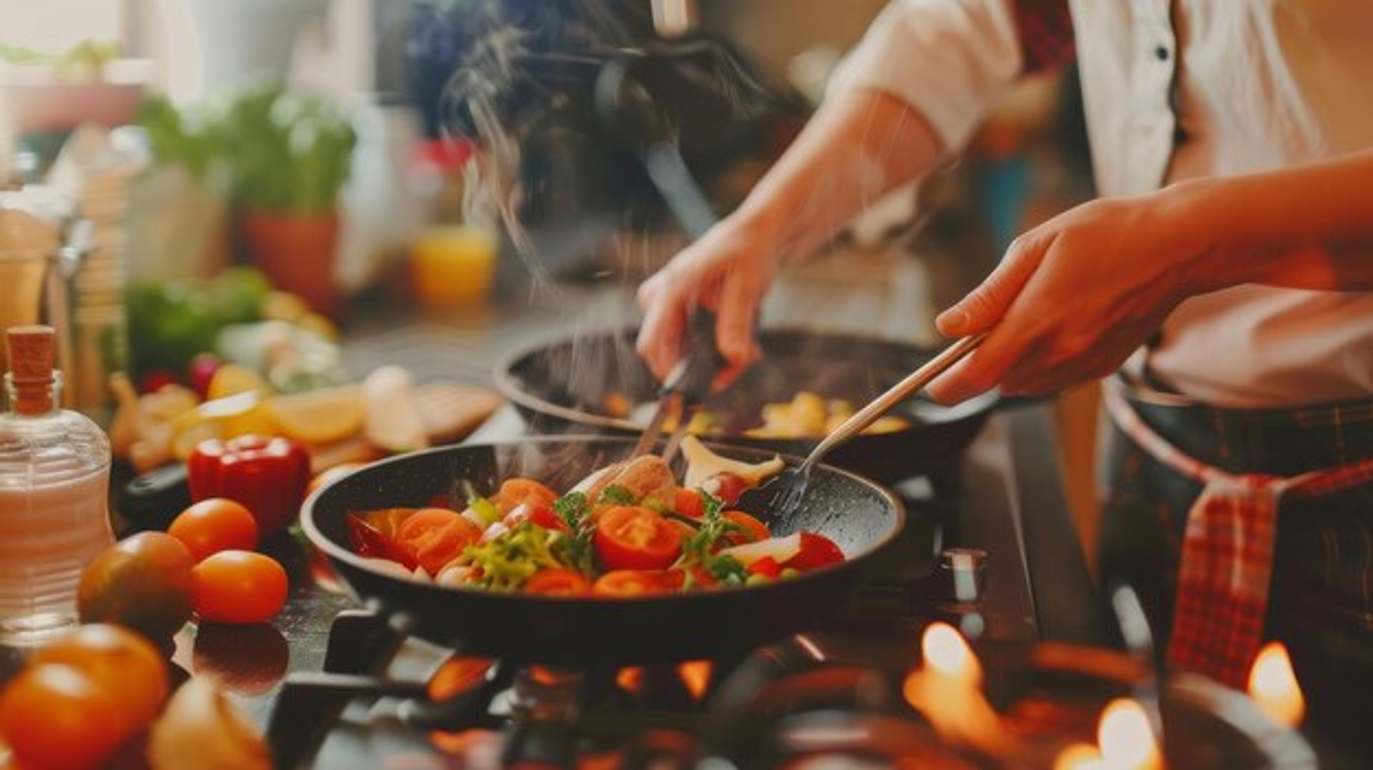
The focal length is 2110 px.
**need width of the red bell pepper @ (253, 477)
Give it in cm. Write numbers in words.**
seven centimetres

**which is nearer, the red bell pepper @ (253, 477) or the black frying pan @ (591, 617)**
the black frying pan

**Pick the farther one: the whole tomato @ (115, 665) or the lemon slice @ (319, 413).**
the lemon slice

